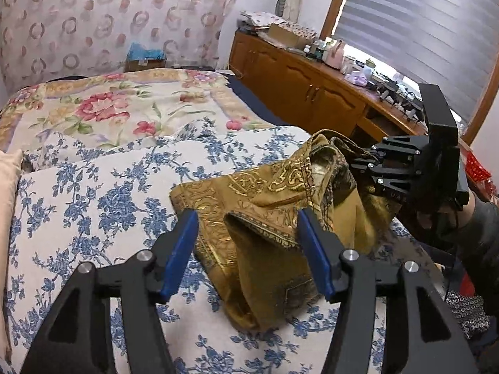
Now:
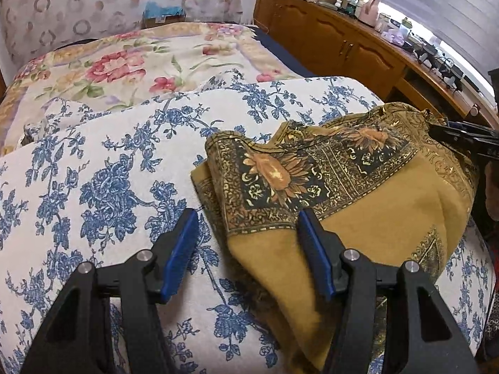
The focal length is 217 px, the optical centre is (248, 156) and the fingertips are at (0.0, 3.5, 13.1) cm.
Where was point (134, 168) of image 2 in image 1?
[134, 189]
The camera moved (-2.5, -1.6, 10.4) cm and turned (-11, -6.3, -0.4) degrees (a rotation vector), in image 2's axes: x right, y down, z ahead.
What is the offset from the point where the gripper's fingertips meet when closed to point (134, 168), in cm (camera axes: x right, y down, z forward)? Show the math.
Match in image 1: (134, 189)
Lens distortion: too large to triangulate
Depth ≈ 14.9 cm
Right of the camera ≈ -8.7 cm
Down from the camera ≈ 0.9 cm
Offset = (right, down, depth) - fingertips = (-8.7, 0.9, 14.9) - (0.0, 3.5, 13.1) = (-8.7, -2.6, 1.8) cm
Would the fingertips close on that exact spot? no
